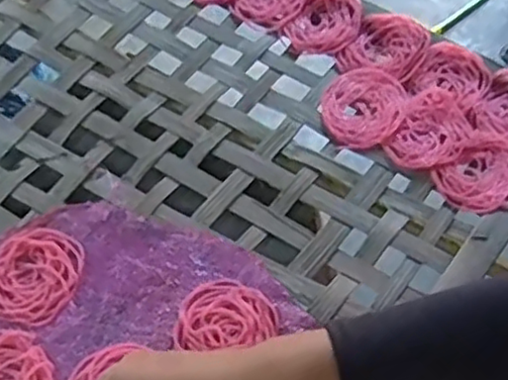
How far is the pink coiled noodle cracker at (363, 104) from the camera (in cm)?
56.2
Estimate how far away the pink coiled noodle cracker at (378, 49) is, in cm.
58.1
